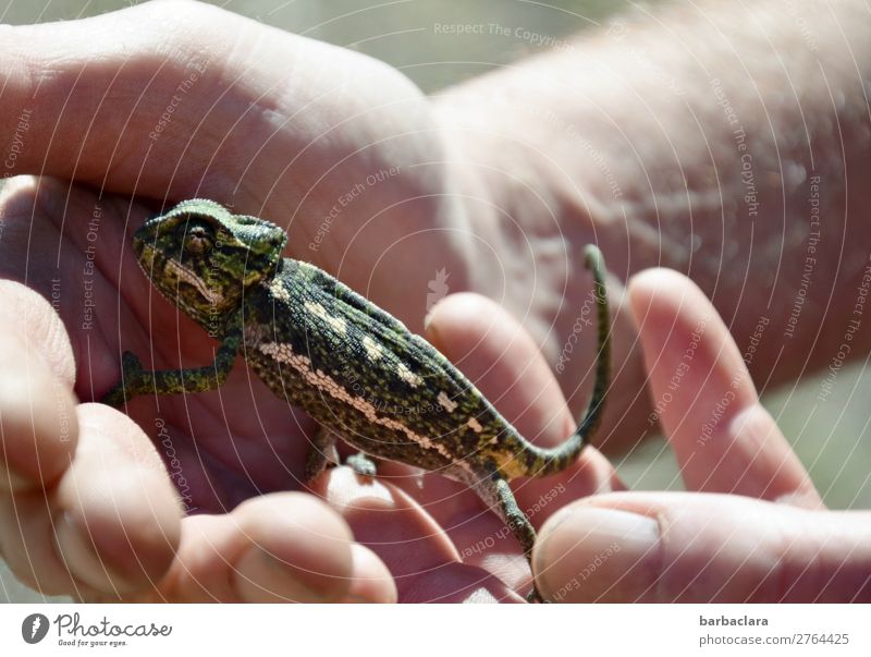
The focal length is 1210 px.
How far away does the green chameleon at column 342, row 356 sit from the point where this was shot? 21.1cm
